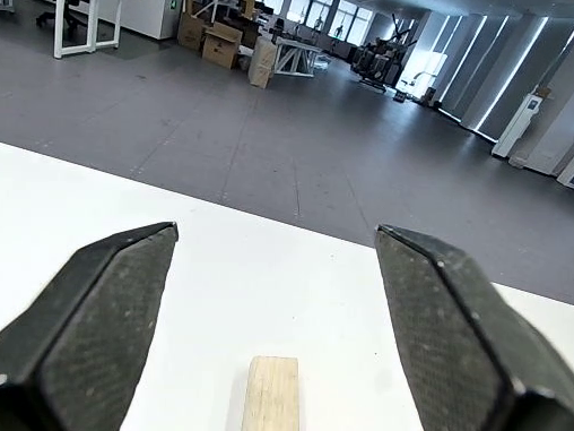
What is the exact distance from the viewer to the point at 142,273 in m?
0.078

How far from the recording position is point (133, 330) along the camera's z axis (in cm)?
7.3

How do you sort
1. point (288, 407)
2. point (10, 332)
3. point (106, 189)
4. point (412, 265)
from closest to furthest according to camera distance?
point (10, 332) < point (412, 265) < point (288, 407) < point (106, 189)

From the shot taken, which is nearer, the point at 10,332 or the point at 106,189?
the point at 10,332

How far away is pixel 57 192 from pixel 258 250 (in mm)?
225

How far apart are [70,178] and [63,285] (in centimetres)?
40.0

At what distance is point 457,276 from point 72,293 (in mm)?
70

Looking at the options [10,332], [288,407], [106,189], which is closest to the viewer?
[10,332]

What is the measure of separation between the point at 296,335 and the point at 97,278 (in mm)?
269

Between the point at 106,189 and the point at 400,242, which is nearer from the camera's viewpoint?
the point at 400,242

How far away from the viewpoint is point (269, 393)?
9.19 inches

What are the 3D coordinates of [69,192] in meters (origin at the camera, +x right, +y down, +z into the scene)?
(-0.238, -0.025, 0.373)

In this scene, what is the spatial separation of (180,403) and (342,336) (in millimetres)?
159

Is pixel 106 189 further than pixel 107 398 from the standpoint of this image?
Yes

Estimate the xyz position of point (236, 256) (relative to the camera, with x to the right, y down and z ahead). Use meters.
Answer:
(-0.056, 0.045, 0.377)

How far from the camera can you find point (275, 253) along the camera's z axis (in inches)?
15.79

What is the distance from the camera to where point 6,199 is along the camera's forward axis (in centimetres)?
33.4

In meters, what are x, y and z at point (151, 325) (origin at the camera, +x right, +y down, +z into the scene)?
(-0.033, 0.027, 0.083)

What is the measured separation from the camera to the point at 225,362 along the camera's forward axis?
26.6 cm

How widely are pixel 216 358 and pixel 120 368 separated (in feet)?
0.707

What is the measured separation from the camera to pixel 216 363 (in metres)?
0.262

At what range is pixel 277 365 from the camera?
25.2cm

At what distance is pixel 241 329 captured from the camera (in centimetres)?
29.6
